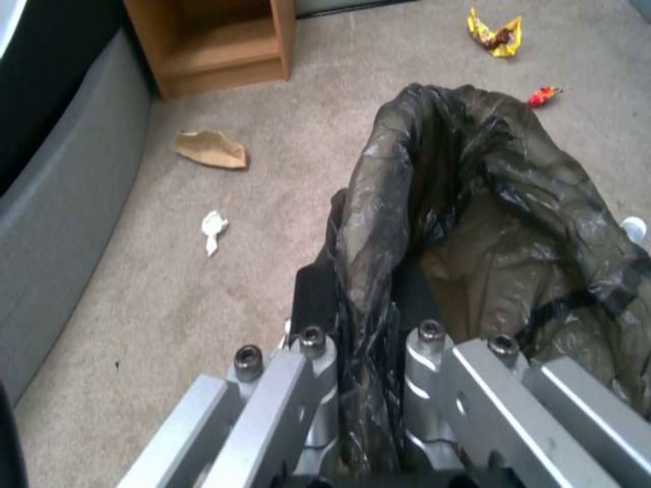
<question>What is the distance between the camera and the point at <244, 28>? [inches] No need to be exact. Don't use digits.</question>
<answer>Forty-two inches</answer>
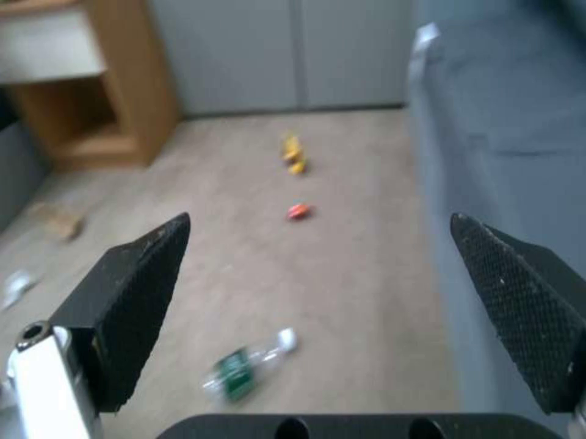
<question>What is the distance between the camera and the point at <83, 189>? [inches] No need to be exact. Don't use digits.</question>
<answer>Forty-three inches</answer>
